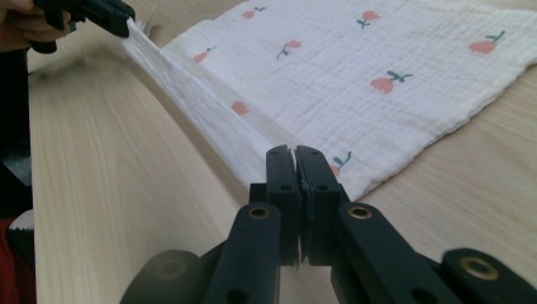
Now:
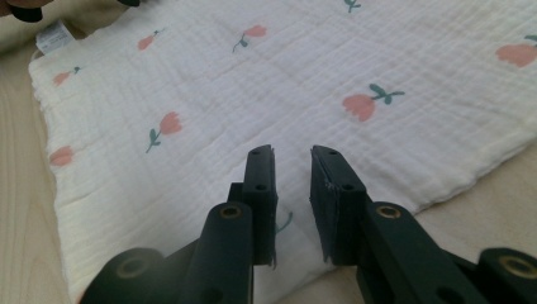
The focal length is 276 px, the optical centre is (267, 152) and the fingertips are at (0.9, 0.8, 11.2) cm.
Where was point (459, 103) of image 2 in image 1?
[450, 77]
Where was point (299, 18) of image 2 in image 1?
[325, 34]
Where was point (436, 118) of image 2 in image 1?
[436, 87]
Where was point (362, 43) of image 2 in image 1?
[376, 47]
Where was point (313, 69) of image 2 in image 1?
[343, 65]
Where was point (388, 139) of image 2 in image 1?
[407, 102]
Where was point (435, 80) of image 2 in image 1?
[431, 66]
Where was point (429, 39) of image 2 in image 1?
[423, 42]
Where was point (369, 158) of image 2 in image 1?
[396, 114]
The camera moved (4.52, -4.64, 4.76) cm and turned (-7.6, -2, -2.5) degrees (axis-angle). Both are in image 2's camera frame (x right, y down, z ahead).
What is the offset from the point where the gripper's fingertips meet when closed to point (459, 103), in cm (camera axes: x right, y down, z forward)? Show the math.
Same point in image 1: (450, 77)
Lens distortion: small
With the camera's turn undone = (450, 77) rotated by (7.6, 2, 2.5) degrees = (477, 43)
Parallax in y = 43 - 103 = -60 px
Pixels from centre = 43 - 152 = -109 px
Depth = (focal length * move down - pixels from centre * move ahead) / parallax = (276 * (-4.64) - (-109) * 4.76) / (-60) = (-1280.64 - (-518.84)) / (-60) = -761.8 / (-60) = 12.7 cm
Right of the camera = (x - centre x) * depth / focal length = (459 - 267) * 12.7 / 276 = 8.8 cm
Down from the camera = (y - centre y) * depth / focal length = (103 - 152) * 12.7 / 276 = -2.3 cm
Offset = (right, down, depth) - fingertips = (8.8, -2.3, 12.7) - (0.9, 0.8, 11.2) = (7.9, -3.1, 1.5) cm
If I closed now, would that point be between the fingertips? no
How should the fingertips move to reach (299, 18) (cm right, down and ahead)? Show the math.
Same point in image 1: (325, 34)
Lens distortion: small
With the camera's turn undone = (325, 34) rotated by (7.6, 2, 2.5) degrees = (346, -10)
Parallax in x = 346 - 299 = 47 px
Pixels from centre = 346 - 267 = 79 px
Depth = (focal length * move right - pixels from centre * move ahead) / parallax = (276 * 4.52 - 79 * 4.76) / 47 = (1247.52 - 376.04) / 47 = 871.48 / 47 = 18.5 cm
Right of the camera = (x - centre x) * depth / focal length = (299 - 267) * 18.5 / 276 = 2.1 cm
Down from the camera = (y - centre y) * depth / focal length = (18 - 152) * 18.5 / 276 = -9.0 cm
Offset = (right, down, depth) - fingertips = (2.1, -9.0, 18.5) - (0.9, 0.8, 11.2) = (1.2, -9.8, 7.3) cm
If I closed now, would that point be between the fingertips? no
